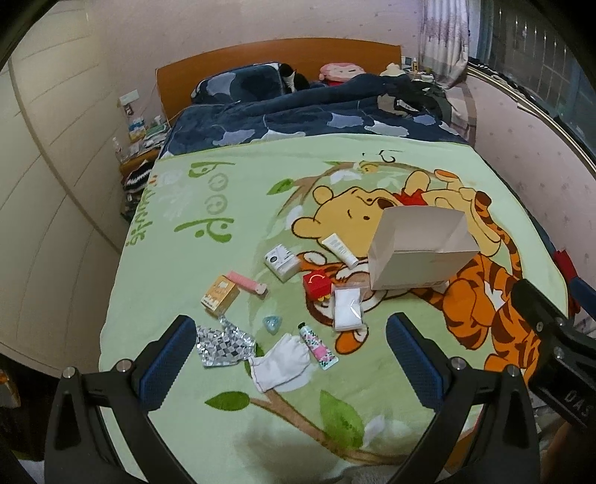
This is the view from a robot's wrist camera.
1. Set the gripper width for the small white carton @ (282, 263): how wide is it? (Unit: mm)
About 81 millimeters.
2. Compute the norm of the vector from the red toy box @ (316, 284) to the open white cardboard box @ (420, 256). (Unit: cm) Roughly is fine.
About 22 centimeters.
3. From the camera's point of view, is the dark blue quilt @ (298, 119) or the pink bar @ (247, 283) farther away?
The dark blue quilt.
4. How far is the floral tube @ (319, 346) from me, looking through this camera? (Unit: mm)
About 437 millimeters.
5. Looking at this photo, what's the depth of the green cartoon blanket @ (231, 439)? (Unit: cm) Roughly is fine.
About 33 centimeters.
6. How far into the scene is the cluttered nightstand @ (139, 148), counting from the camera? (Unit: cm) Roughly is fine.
About 129 centimeters.
